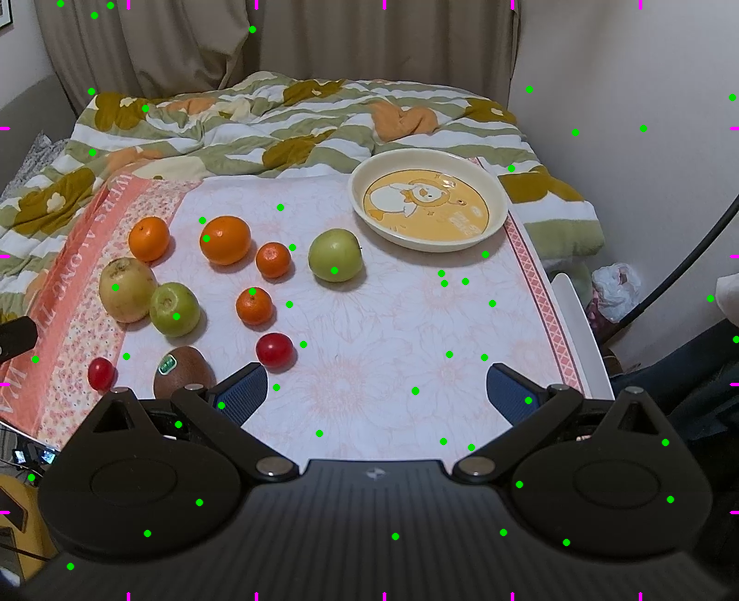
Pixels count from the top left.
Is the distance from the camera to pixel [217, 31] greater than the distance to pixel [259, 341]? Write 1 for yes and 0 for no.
1
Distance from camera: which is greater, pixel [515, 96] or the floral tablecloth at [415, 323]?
pixel [515, 96]
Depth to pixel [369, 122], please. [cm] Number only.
88
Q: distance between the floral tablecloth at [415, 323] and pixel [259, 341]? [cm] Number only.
15
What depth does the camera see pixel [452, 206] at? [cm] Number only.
44
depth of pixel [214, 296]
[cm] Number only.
34
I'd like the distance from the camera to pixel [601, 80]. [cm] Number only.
68
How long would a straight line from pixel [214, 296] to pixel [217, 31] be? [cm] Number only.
127
